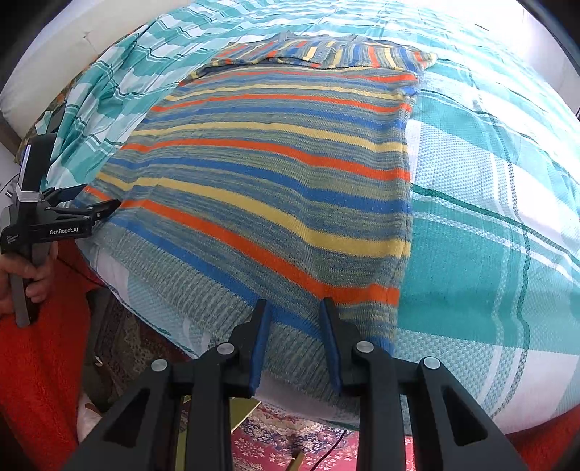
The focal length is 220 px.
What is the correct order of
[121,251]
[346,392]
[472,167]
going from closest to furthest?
1. [346,392]
2. [472,167]
3. [121,251]

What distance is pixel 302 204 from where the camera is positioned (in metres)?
0.130

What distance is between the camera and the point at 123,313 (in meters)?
0.653

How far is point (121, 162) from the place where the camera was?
206 millimetres

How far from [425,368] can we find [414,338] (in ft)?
0.085

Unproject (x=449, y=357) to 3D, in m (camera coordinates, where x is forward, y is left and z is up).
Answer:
(0.077, -0.075, -0.052)

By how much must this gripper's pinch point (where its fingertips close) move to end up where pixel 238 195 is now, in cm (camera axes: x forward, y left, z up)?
(1.3, 3.7, 7.1)

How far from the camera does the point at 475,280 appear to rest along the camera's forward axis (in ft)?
0.298

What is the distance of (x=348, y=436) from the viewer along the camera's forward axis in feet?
1.339

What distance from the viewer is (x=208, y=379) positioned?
6.0 centimetres

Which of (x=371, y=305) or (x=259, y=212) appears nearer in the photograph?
(x=371, y=305)

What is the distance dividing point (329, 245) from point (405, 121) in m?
0.132

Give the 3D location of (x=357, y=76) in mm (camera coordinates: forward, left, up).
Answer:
(195, -77, 201)

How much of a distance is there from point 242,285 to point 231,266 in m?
0.013

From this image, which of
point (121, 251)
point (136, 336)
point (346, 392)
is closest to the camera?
point (346, 392)

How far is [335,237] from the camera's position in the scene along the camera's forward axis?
0.120 metres

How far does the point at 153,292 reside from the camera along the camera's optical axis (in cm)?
12.7

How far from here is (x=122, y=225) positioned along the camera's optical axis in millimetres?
157

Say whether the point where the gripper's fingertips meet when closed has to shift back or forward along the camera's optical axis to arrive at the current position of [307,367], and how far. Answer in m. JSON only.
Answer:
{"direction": "back", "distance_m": 0.033}

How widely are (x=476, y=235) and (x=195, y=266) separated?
0.173 meters

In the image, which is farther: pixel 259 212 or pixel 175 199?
pixel 175 199

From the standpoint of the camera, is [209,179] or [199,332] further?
[209,179]

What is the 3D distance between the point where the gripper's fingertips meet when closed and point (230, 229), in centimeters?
6.2

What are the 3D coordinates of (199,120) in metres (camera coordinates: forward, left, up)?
(0.199, 0.100, 0.139)

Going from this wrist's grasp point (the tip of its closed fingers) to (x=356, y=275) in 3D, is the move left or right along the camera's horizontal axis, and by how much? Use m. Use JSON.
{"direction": "right", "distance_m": 0.032}

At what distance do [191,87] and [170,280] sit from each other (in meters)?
0.315

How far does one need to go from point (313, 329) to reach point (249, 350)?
37mm
